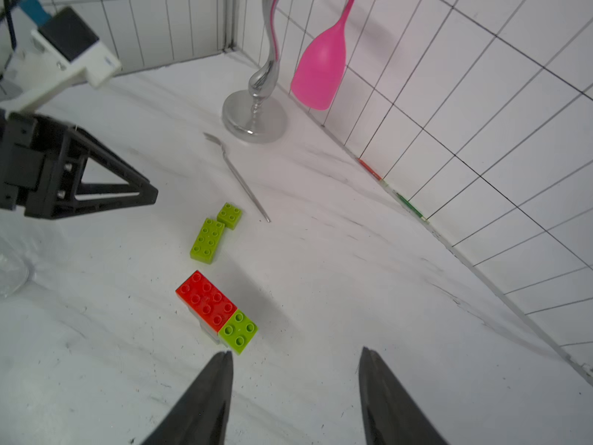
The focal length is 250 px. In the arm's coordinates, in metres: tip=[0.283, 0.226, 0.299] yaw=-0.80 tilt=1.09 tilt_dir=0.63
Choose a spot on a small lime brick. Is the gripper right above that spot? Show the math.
Small lime brick: at (238, 327)
Where the gripper would land: (237, 395)
Offset right in the picture ≈ -0.015 m
Offset up in the picture ≈ 0.055 m
Picture right, in the arm's axes = (cos(yaw), sin(yaw)) = (cos(-0.80), sin(-0.80)) = (0.697, -0.717)
Picture up, in the arm's axes = (-sin(yaw), cos(yaw)) = (0.717, 0.697)
Move = offset right · picture right + offset up · picture up = -0.015 · (0.697, -0.717) + 0.055 · (0.717, 0.697) = (0.029, 0.049) m
Goal = tip + move = (0.283, 0.226) + (0.029, 0.049) = (0.312, 0.275) m
Length of the move = √(0.029² + 0.049²) = 0.057 m
Lined up (within 0.02 m)? 0.057 ≥ 0.02, so no
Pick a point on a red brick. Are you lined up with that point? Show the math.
Red brick: at (204, 299)
Where the gripper would land: (237, 395)
Offset right in the picture ≈ -0.055 m
Offset up in the picture ≈ 0.080 m
Picture right, in the arm's axes = (cos(yaw), sin(yaw)) = (cos(-0.80), sin(-0.80)) = (0.697, -0.717)
Picture up, in the arm's axes = (-sin(yaw), cos(yaw)) = (0.717, 0.697)
Move = offset right · picture right + offset up · picture up = -0.055 · (0.697, -0.717) + 0.080 · (0.717, 0.697) = (0.019, 0.095) m
Goal = tip + move = (0.283, 0.226) + (0.019, 0.095) = (0.302, 0.321) m
Length of the move = √(0.019² + 0.095²) = 0.097 m
Lined up (within 0.02 m)? 0.097 ≥ 0.02, so no
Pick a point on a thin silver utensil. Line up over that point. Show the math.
Thin silver utensil: at (243, 184)
Where the gripper would land: (237, 395)
Offset right in the picture ≈ -0.036 m (measured parallel to the ground, though from here the point appears right of the landing spot)
Offset up in the picture ≈ 0.316 m
Picture right, in the arm's axes = (cos(yaw), sin(yaw)) = (cos(-0.80), sin(-0.80)) = (0.697, -0.717)
Picture up, in the arm's axes = (-sin(yaw), cos(yaw)) = (0.717, 0.697)
Move = offset right · picture right + offset up · picture up = -0.036 · (0.697, -0.717) + 0.316 · (0.717, 0.697) = (0.201, 0.246) m
Goal = tip + move = (0.283, 0.226) + (0.201, 0.246) = (0.484, 0.472) m
Length of the move = √(0.201² + 0.246²) = 0.318 m
Lined up to begin with (within 0.02 m)? 0.318 ≥ 0.02, so no
